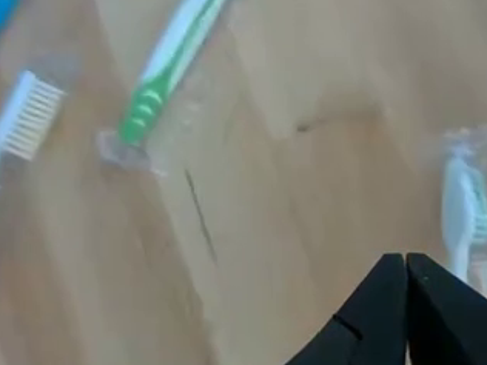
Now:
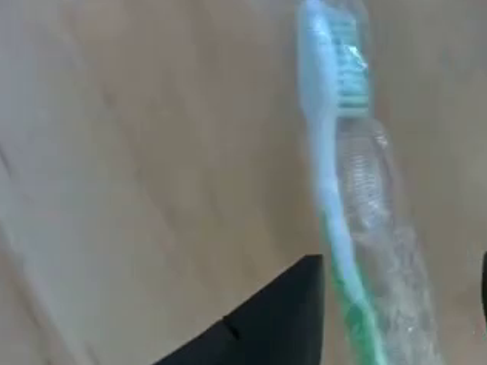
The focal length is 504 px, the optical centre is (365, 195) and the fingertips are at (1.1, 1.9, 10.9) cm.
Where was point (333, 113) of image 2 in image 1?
[468, 241]
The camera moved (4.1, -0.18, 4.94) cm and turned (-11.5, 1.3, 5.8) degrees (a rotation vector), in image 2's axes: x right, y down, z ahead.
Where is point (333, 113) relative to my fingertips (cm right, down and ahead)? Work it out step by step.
Same point in image 1: (468, 241)
Lens distortion: small
With the camera's turn undone = (468, 241) rotated by (11.5, -1.3, -5.8) degrees = (455, 130)
Disparity in x = 455 - 333 = 122 px
Pixels from centre = 455 - 365 = 90 px
Depth = (focal length * move right - pixels from centre * move ahead) / disparity = (504 * 4.1 - 90 * 4.94) / 122 = (2066.4 - 444.6) / 122 = 1621.8 / 122 = 13.3 cm
Right of the camera = (x - centre x) * depth / focal length = (333 - 365) * 13.3 / 504 = -0.8 cm
Down from the camera = (y - centre y) * depth / focal length = (113 - 195) * 13.3 / 504 = -2.2 cm
Offset = (right, down, depth) - fingertips = (-0.8, -2.2, 13.3) - (1.1, 1.9, 10.9) = (-1.9, -4.1, 2.4) cm
Between the fingers? no
